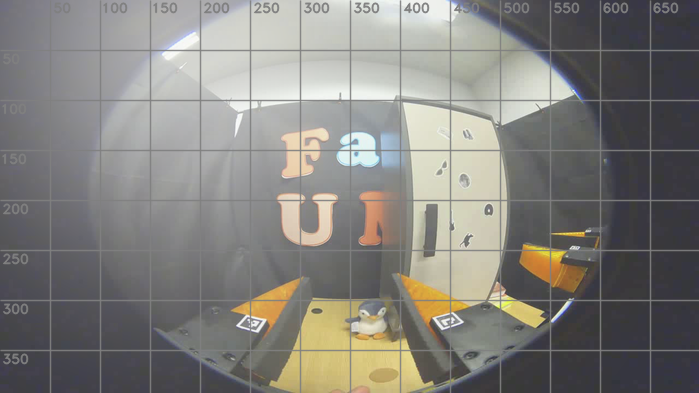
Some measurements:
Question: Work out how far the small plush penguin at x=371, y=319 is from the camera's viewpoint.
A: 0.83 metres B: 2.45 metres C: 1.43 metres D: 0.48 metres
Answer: D

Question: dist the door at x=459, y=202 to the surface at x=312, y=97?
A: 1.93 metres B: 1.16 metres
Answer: B

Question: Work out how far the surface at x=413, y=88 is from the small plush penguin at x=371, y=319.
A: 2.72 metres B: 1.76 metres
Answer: B

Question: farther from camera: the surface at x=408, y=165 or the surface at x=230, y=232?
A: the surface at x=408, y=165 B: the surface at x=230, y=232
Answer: B

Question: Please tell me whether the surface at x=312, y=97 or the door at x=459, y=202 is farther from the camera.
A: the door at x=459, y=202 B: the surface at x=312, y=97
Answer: B

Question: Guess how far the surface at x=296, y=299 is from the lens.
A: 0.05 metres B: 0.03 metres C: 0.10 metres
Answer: C

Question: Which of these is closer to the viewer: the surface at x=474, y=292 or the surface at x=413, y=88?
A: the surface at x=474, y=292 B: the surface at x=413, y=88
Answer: A

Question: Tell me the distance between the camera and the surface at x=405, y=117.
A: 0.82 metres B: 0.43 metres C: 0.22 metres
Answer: B

